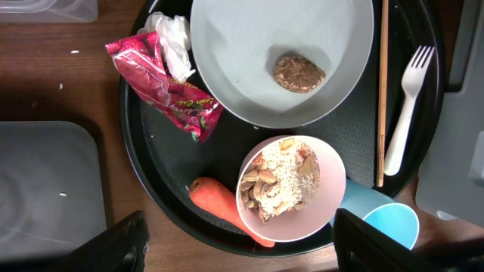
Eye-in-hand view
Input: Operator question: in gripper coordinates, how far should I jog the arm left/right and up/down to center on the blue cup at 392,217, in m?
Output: You'd move 0.168 m to the right and 0.131 m down.
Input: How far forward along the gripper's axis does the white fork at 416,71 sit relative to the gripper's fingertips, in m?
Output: About 0.222 m along the axis.
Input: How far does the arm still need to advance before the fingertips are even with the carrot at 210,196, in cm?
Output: Close to 12.7 cm.
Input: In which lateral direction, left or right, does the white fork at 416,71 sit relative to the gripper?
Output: Confirmed: right.
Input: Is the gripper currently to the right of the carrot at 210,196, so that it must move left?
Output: yes
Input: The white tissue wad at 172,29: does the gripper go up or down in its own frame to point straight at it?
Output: You'd move up.
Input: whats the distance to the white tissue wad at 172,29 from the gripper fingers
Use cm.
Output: Approximately 17.9 cm.
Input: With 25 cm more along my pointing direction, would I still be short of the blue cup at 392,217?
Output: no
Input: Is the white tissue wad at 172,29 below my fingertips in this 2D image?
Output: No.
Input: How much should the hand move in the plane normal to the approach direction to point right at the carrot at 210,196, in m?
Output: The alignment correction needed for the carrot at 210,196 in the gripper's frame is 0.033 m to the left and 0.094 m down.
